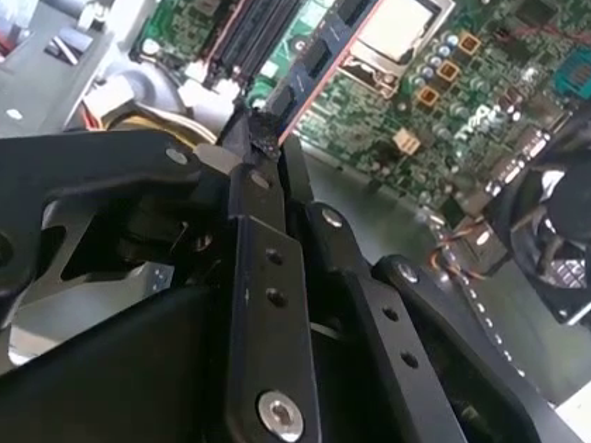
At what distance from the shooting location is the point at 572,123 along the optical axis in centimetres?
30.4

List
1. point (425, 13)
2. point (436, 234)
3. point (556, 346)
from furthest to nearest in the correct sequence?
1. point (436, 234)
2. point (425, 13)
3. point (556, 346)

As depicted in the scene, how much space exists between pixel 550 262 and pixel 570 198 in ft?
0.11

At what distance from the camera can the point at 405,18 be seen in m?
0.31

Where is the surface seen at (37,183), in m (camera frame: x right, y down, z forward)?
(-0.039, -0.006, 0.080)

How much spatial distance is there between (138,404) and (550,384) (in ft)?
0.85

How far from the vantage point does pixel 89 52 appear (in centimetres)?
27.2

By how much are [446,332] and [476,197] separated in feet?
0.89

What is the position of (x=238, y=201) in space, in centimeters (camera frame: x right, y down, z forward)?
(-1.1, -0.4, 11.1)

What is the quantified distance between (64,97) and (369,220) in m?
0.19

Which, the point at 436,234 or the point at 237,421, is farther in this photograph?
the point at 436,234

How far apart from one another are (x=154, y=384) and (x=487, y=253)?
0.32 metres

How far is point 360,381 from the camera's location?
0.08 meters

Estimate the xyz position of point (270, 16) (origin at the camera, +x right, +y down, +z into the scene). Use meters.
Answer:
(-0.013, -0.112, 0.296)

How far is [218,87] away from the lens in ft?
1.02

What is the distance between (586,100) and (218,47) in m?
0.20

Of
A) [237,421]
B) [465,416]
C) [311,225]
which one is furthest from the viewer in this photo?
[311,225]

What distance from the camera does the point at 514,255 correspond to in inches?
11.90

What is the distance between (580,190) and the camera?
0.28 meters

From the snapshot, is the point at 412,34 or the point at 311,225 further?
the point at 412,34

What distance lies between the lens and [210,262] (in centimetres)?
10.2

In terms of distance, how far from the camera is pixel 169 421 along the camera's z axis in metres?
0.07

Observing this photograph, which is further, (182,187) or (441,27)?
(441,27)
